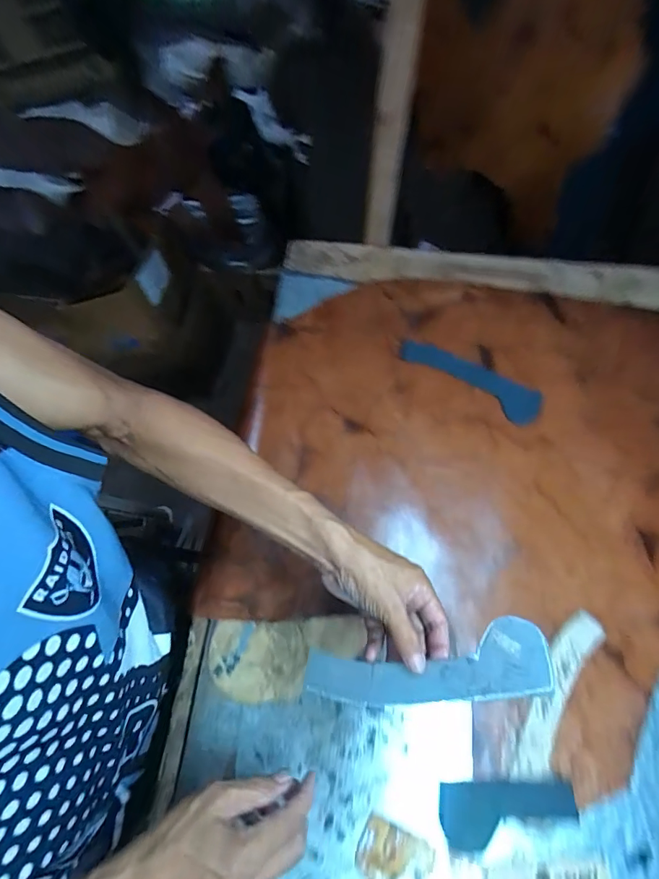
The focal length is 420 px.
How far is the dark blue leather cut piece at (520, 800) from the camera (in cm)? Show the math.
Edges: (439, 819), (578, 811)
Actual size ≈ 13.4 cm
Apparent size = √((578 − 439)² + (819 − 811)²) = 139 px
Depth = focal length × actual size ÷ apparent size = 420 × 13.4 ÷ 139 = 40.5 cm
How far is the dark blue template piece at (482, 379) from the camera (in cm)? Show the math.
Edges: (400, 348), (539, 414)
Actual size ≈ 21.8 cm
Apparent size = √((539 − 400)² + (414 − 348)²) = 154 px
Depth = focal length × actual size ÷ apparent size = 420 × 21.8 ÷ 154 = 59.5 cm
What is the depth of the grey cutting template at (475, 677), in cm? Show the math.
Edges: (304, 677), (549, 653)
Actual size ≈ 20.8 cm
Apparent size = √((549 − 304)² + (677 − 653)²) = 246 px
Depth = focal length × actual size ÷ apparent size = 420 × 20.8 ÷ 246 = 35.5 cm
